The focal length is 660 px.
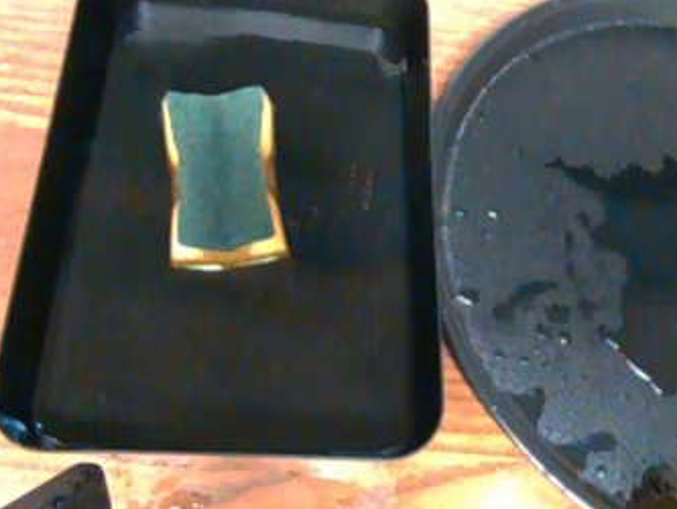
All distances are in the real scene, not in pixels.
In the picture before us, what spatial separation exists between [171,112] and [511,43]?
0.680 ft

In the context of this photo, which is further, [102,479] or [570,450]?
[570,450]

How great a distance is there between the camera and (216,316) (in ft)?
1.077

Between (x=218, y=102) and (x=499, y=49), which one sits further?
(x=499, y=49)

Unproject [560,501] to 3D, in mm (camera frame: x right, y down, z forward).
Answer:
(107, 119, 311)

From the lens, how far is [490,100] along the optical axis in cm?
39.6

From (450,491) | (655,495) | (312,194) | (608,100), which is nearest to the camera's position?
(655,495)

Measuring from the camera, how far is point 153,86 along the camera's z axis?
0.376m

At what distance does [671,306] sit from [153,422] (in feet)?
0.910

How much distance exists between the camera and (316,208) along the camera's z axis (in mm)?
356

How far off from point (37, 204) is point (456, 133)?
22.4 centimetres

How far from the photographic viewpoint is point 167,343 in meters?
0.320

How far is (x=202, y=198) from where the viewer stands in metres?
0.321

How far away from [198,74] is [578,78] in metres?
0.232

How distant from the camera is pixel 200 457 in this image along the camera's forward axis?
0.303m

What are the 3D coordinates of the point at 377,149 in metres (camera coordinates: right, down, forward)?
(0.022, -0.059, 0.374)

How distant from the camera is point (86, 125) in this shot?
0.354 m

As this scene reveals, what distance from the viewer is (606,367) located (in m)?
0.337

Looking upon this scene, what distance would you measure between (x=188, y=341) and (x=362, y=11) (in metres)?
0.215

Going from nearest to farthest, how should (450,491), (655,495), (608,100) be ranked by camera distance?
(655,495) < (450,491) < (608,100)

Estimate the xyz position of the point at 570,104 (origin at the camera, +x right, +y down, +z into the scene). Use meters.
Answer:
(0.143, -0.092, 0.401)

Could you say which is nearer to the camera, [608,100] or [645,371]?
[645,371]

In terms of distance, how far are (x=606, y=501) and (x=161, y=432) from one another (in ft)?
0.696
